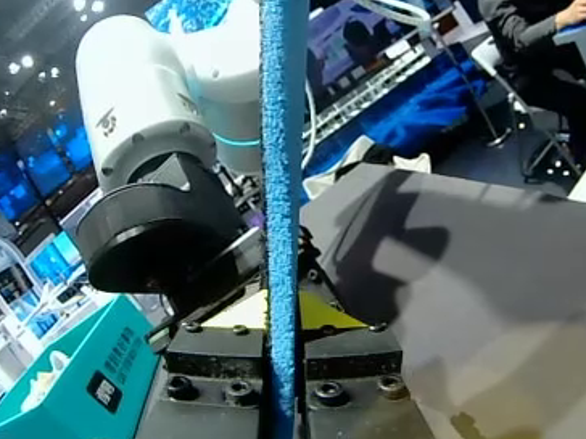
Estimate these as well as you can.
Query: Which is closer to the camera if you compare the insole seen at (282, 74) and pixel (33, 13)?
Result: The insole seen at (282, 74).
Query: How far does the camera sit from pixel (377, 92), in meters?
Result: The camera is 2.250 m from pixel (377, 92).
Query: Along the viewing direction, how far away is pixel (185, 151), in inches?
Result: Around 8.8 in.
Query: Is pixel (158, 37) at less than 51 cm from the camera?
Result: Yes.
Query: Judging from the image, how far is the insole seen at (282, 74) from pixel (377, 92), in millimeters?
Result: roughly 2423 mm
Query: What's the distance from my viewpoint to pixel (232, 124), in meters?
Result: Close to 0.312 m.
